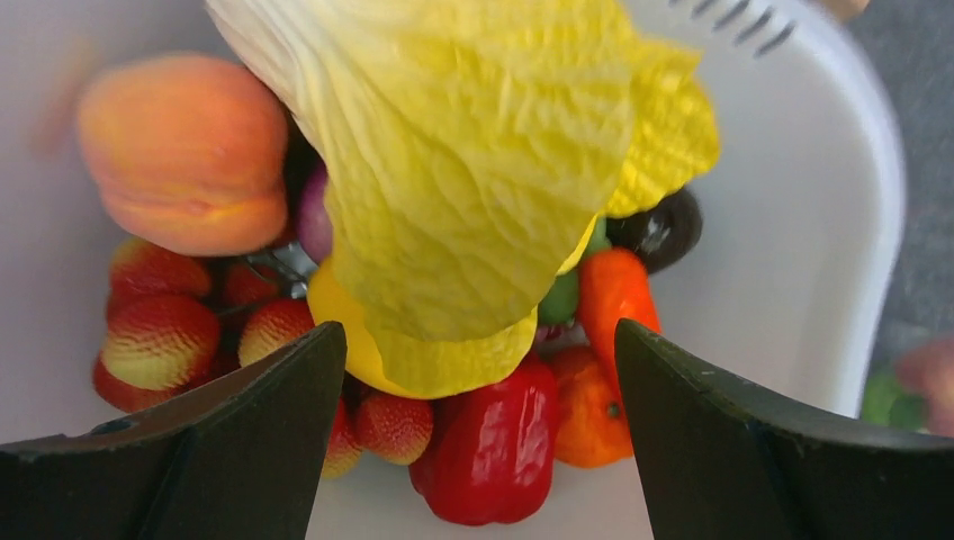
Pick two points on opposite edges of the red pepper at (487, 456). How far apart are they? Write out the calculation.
Real span ≈ 7.7 cm
Opposite edges: (418, 493), (558, 419)
Apparent span = √((558 − 418)² + (493 − 419)²) = 158 px
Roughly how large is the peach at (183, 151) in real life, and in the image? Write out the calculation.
Real span ≈ 7.3 cm
Opposite edges: (183, 53), (183, 253)
Apparent span = 253 − 53 = 200 px
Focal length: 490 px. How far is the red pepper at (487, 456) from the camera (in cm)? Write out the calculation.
Distance = focal length × real span ÷ apparent span = 490 × 7.7 ÷ 158 = 23.9 cm
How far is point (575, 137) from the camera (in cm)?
10.3
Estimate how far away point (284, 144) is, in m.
0.18
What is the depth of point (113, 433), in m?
0.07
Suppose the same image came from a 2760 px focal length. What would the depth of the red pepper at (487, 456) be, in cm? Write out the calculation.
Distance = focal length × real span ÷ apparent span = 2760 × 7.7 ÷ 158 = 134.5 cm
